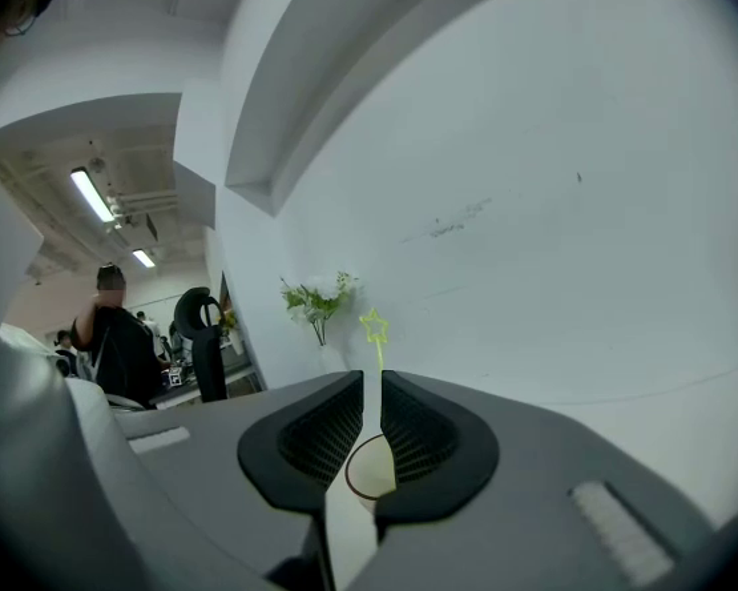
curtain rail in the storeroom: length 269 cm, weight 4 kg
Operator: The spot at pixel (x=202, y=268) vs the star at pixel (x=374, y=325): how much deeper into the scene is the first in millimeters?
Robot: 3706
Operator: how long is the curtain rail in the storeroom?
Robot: the curtain rail is 269 cm long.
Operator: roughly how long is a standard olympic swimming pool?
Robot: 50 metres
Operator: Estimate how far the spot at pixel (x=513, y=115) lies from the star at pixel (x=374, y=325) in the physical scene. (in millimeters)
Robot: 403
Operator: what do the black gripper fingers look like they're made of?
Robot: black plastic or rubber
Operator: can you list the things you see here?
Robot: there's a black gripper, a grey table, a yellow-green star outline on a stem, white flowers with green leaves, a person in dark clothes, a black chair and ceiling lights.
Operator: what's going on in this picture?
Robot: a gripper is held over a grey table by a white wall, pointing toward a star-shaped item and some flowers, with people in an office area off to the left.
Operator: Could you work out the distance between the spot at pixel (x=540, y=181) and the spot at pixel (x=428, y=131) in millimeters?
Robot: 167
